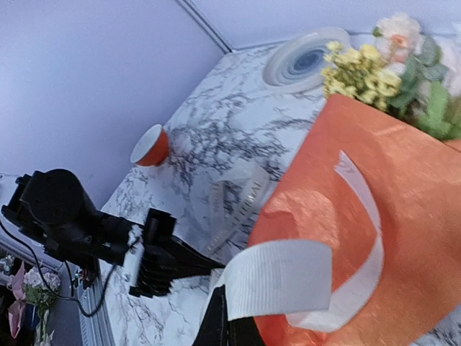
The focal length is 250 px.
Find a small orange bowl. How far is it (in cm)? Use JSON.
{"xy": [151, 151], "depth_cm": 54.7}
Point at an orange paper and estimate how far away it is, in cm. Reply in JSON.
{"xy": [410, 169], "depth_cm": 15.3}
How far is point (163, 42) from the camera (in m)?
0.722
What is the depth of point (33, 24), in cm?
49.8
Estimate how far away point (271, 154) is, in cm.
35.2
